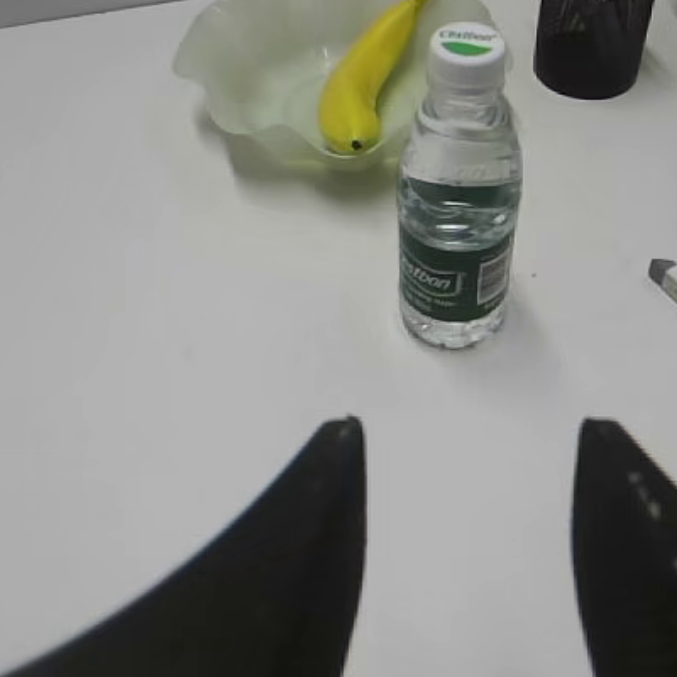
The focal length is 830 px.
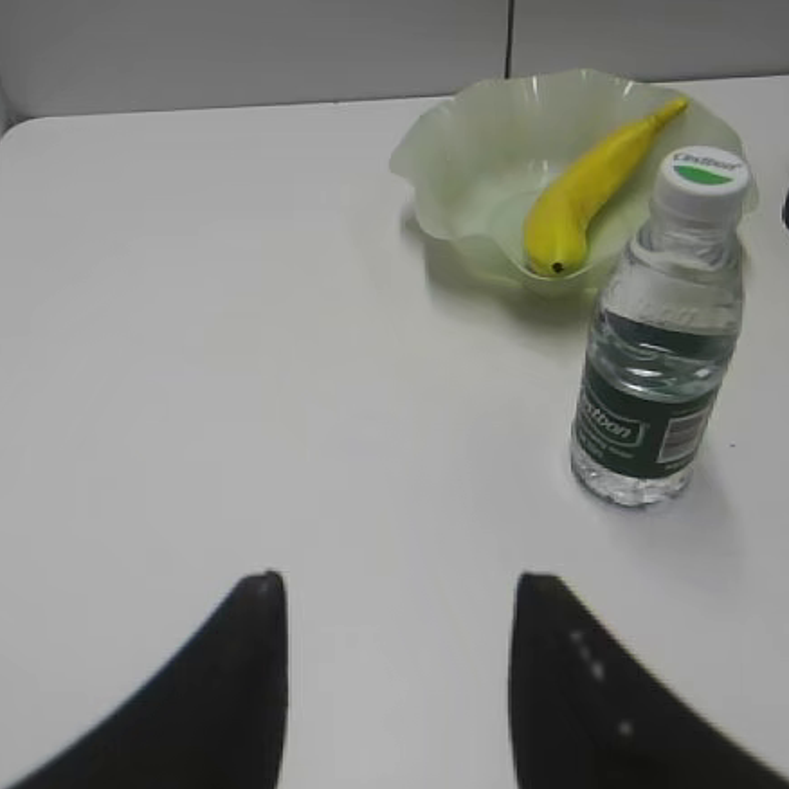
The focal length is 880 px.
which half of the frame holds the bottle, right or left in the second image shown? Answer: right
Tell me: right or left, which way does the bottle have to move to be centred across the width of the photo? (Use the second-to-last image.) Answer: left
